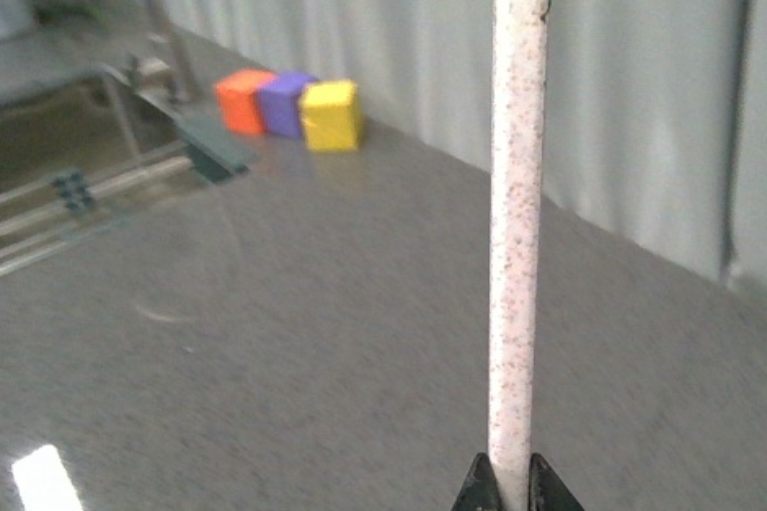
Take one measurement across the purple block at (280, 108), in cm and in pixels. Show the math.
True size ≈ 8.1 cm
Endpoints: (274, 132), (291, 72)
Size in the image = √((291 - 274)² + (132 - 72)²) = 62 px
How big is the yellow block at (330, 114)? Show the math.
True size ≈ 8.6 cm
Endpoints: (327, 81), (335, 149)
Size in the image = √((335 - 327)² + (149 - 81)²) = 68 px
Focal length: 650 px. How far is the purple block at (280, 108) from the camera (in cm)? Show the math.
Depth = focal length × true size / size in the image = 650 × 8.1 / 62 = 84.9 cm
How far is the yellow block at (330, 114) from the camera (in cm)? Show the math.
Depth = focal length × true size / size in the image = 650 × 8.6 / 68 = 82.2 cm
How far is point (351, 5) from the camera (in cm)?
81.5
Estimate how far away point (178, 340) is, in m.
0.571
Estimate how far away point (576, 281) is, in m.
0.580
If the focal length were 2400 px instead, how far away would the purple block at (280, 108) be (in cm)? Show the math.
Depth = focal length × true size / size in the image = 2400 × 8.1 / 62 = 313.5 cm
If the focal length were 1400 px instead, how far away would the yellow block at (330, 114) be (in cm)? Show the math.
Depth = focal length × true size / size in the image = 1400 × 8.6 / 68 = 177.1 cm
